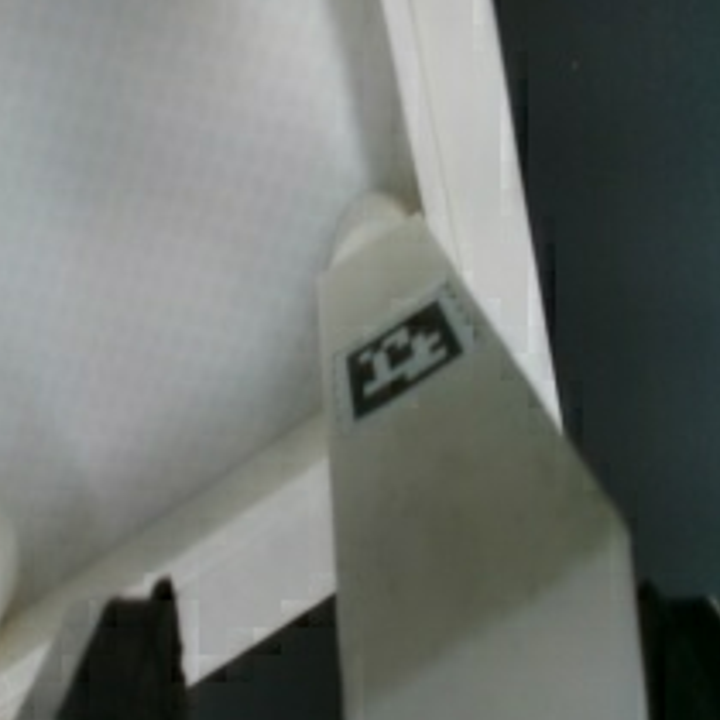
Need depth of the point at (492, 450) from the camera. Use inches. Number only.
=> 2.9
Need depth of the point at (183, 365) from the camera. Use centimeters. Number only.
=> 19.4
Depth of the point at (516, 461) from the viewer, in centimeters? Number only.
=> 7.1
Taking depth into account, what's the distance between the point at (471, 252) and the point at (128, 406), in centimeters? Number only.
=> 12.5
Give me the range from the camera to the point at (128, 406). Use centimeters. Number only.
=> 19.7
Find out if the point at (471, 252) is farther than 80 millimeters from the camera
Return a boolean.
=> True
